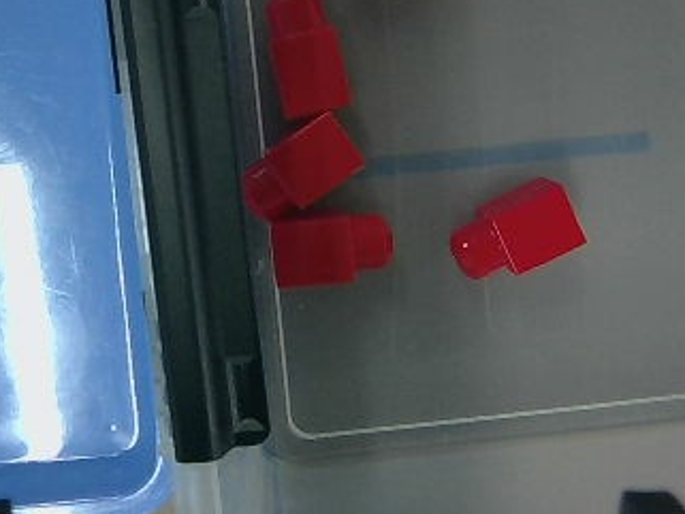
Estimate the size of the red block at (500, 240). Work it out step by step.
Physical size ≈ 5.9 cm
Endpoints: (457, 262), (571, 205)
Size in pixels = √((571 - 457)² + (262 - 205)²) = 127 px
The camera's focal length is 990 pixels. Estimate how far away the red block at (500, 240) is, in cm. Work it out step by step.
Depth = focal length · physical size / size in pixels = 990 · 5.9 / 127 = 46.0 cm
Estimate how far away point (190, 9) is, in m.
0.316
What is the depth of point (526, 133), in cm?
49.5
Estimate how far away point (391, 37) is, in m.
0.489
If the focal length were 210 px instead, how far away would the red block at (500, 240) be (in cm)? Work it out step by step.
Depth = focal length · physical size / size in pixels = 210 · 5.9 / 127 = 9.8 cm
